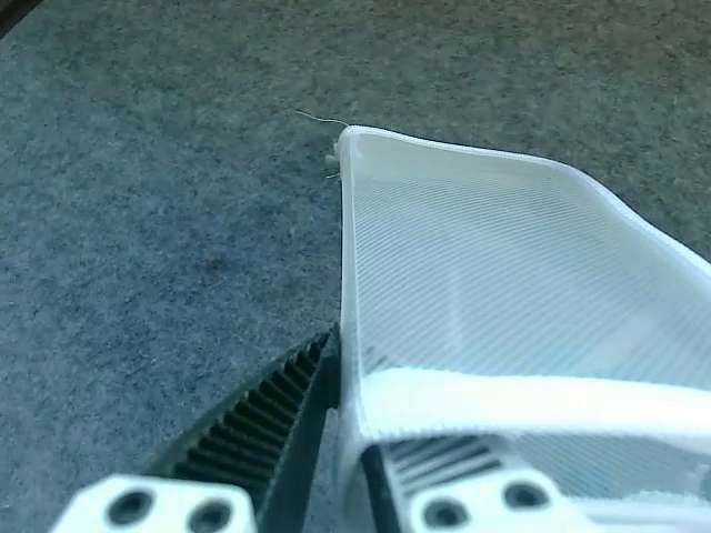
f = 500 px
In this photo, of pixel <154, 182> and pixel <114, 383>, the more distant one is pixel <154, 182>.
In camera coordinates, pixel <250, 40> has a depth of 39.8 centimetres.
The distance between the camera and pixel <253, 225> comes out to 32.9 centimetres.
The distance from the camera to pixel <277, 404> is 9.9 centimetres.
distance from pixel <154, 182> to pixel <250, 40> is roughly 14.3 centimetres
